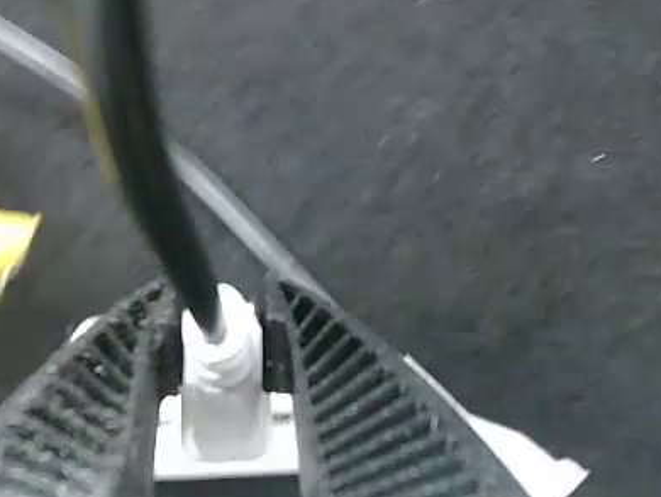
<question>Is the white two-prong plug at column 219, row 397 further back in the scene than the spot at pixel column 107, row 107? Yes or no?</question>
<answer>yes</answer>
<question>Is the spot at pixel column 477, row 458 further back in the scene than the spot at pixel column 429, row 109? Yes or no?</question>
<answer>no</answer>
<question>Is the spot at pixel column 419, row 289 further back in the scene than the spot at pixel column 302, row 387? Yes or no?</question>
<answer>yes</answer>
